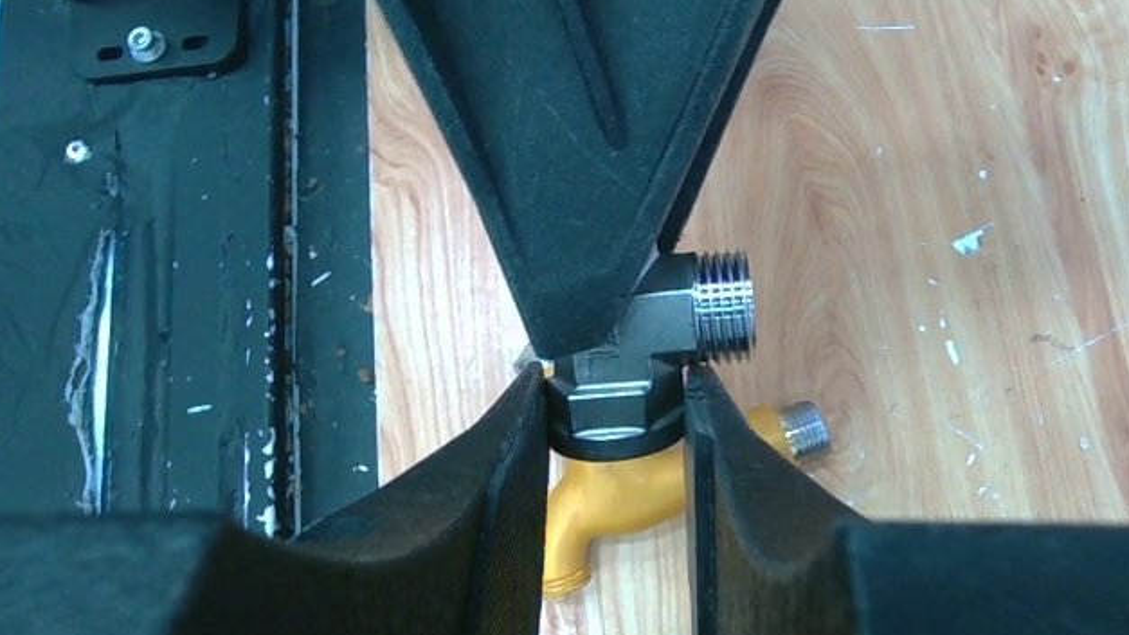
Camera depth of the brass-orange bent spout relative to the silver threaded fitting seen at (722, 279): farther.
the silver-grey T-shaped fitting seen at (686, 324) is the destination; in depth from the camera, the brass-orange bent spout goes closer
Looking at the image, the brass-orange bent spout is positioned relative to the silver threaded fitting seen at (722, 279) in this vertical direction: down.
